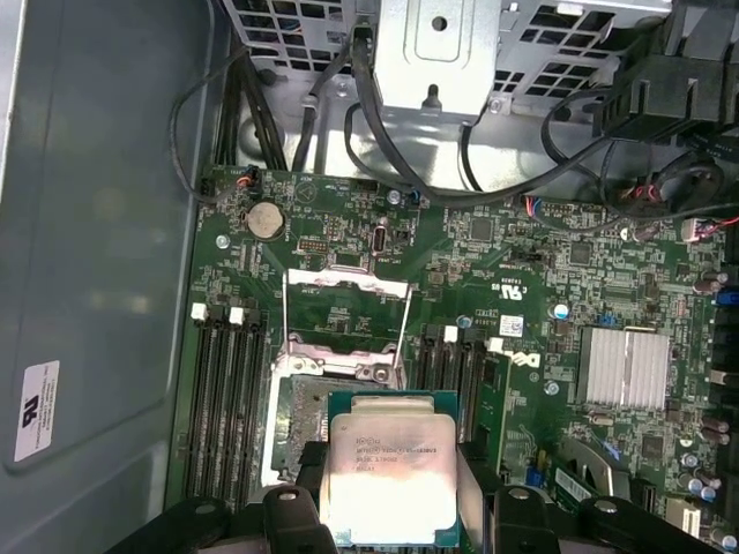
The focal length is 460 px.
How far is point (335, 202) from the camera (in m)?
0.26
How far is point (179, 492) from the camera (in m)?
0.26
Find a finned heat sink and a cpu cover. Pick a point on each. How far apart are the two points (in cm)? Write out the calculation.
Finned heat sink: at (624, 367), depth ≈ 24.9 cm
Cpu cover: at (346, 301), depth ≈ 26.0 cm
Offset in the image plane ≈ 15.6 cm
Depth offset = 26.0 - 24.9 = 1.1 cm
Total distance = √(offset in the image plane² + depth offset²) = √(15.6² + 1.1²) = 15.6 cm
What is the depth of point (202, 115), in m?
0.26
